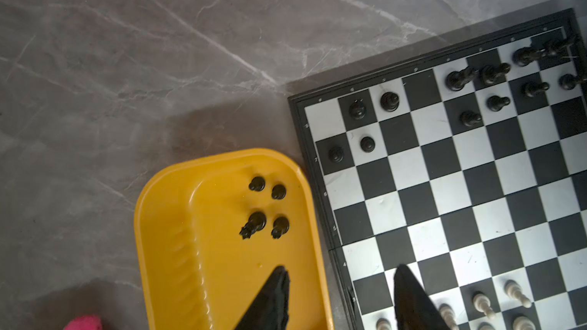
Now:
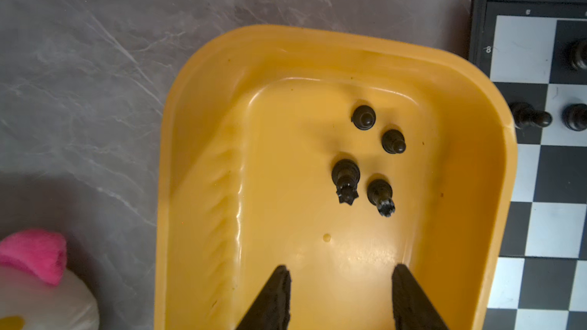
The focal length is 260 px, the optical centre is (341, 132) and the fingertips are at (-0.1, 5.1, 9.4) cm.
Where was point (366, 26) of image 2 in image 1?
[246, 131]
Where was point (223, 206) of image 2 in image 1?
[188, 266]
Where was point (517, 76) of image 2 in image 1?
[328, 133]
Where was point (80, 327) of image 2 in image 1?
out of view
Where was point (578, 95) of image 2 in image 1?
[365, 132]
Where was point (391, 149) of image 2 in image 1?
[278, 197]
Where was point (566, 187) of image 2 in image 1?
[380, 184]
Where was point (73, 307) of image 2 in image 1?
out of view
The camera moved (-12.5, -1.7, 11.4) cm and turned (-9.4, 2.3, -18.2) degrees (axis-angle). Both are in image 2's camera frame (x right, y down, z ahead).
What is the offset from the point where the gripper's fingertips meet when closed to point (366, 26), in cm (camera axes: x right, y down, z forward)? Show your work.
Same point in image 1: (246, 131)
Lens distortion: small
Corrected for the turn = (246, 131) rotated by (9.4, -2.3, 18.2) degrees = (244, 56)
Parallax in x = 244 - 366 = -122 px
Pixels from centre = 244 - 341 = -97 px
Depth = (focal length · move right - pixels from centre · move ahead) / parallax = (260 · (-12.5) - (-97) · 11.4) / (-122) = (-3250 - (-1105.8)) / (-122) = -2144.2 / (-122) = 17.6 cm
Right of the camera ≈ 1.7 cm
Down from the camera ≈ -6.7 cm
From the fingertips = (right, down, depth) - fingertips = (1.7, -6.7, 17.6) - (-0.1, 5.1, 9.4) = (1.8, -11.8, 8.2) cm
Is that point where the fingertips would close? no
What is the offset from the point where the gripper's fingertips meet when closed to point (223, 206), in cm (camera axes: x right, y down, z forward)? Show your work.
Same point in image 1: (188, 266)
Lens distortion: small
Corrected for the turn = (188, 266) rotated by (9.4, -2.3, 18.2) degrees = (155, 166)
Parallax in x = 155 - 223 = -68 px
Pixels from centre = 155 - 341 = -186 px
Depth = (focal length · move right - pixels from centre · move ahead) / parallax = (260 · (-12.5) - (-186) · 11.4) / (-68) = (-3250 - (-2120.4)) / (-68) = -1129.6 / (-68) = 16.6 cm
Right of the camera ≈ -7.5 cm
Down from the camera ≈ 4.4 cm
From the fingertips = (right, down, depth) - fingertips = (-7.5, 4.4, 16.6) - (-0.1, 5.1, 9.4) = (-7.4, -0.7, 7.2) cm
Is that point where the fingertips would close? no
